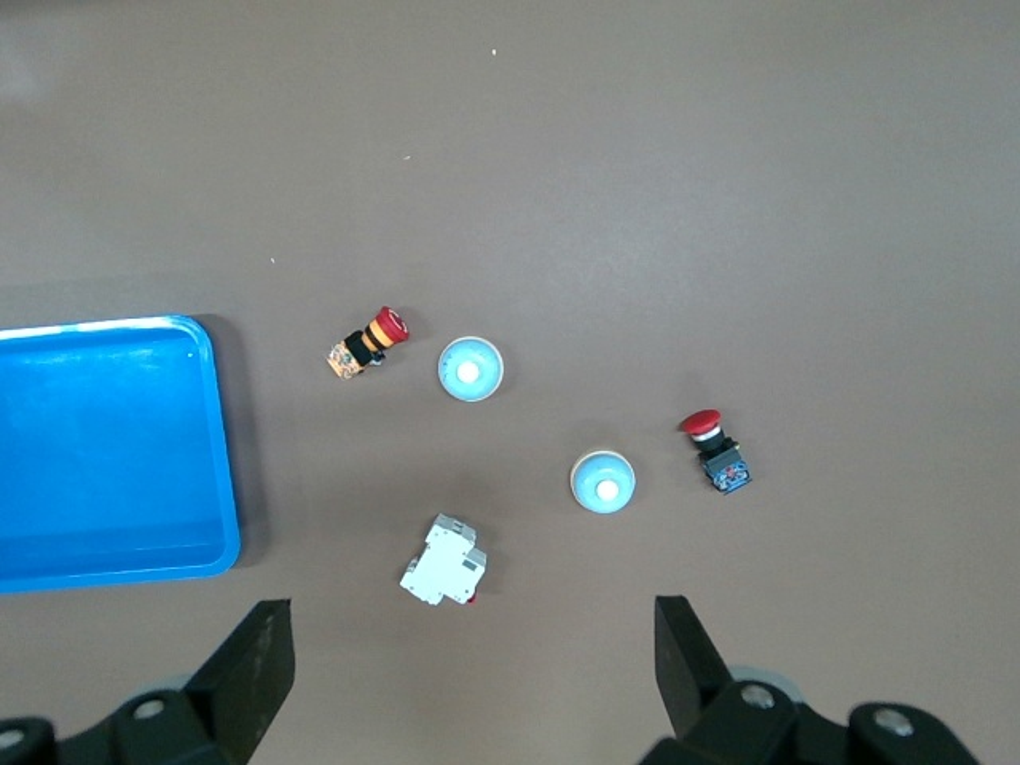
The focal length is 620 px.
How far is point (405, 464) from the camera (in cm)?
62.7
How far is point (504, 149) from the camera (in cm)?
58.8
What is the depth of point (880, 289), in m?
0.595
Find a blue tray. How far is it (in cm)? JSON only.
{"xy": [115, 469], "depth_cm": 63.3}
